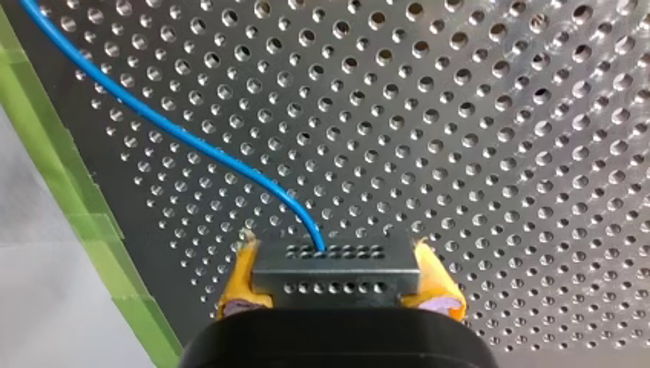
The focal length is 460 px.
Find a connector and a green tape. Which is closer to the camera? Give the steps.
Connector: at (334, 279), depth ~ 11.3 cm
Green tape: at (54, 170), depth ~ 34.3 cm
Comparison: 11.3 < 34.3
Closer to the camera: connector
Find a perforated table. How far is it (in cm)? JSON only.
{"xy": [523, 115], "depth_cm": 26.8}
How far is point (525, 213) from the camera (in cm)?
30.1
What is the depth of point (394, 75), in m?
0.264
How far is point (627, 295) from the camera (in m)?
0.324
